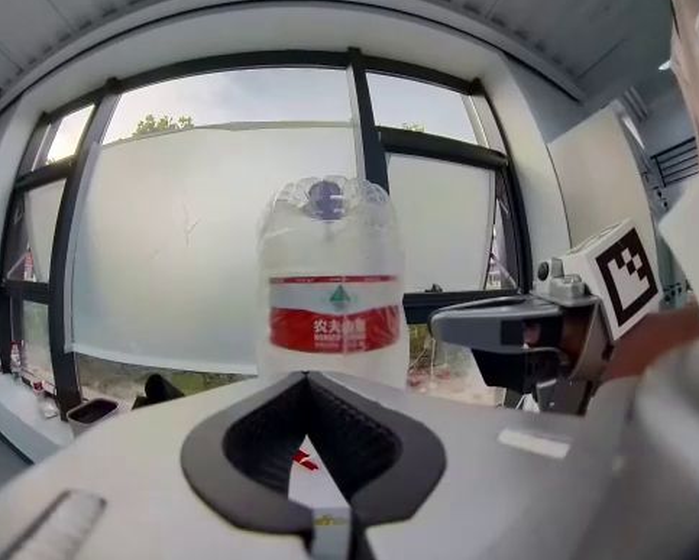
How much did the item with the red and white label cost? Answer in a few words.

Can't tell from the photo.

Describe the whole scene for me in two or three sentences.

A large clear plastic bottle with a red and white label stands in front of a wide, dark-framed window whose panes are mostly covered by a frosted layer. Dark gripper jaws are in the foreground, and a grey device with a black and white square marker is on the right. Some sky and treetops show above the frosted part of the window.

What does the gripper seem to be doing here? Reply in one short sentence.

It seems to be facing a large plastic bottle, perhaps to handle it.

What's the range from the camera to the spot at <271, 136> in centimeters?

Close to 93 centimetres.

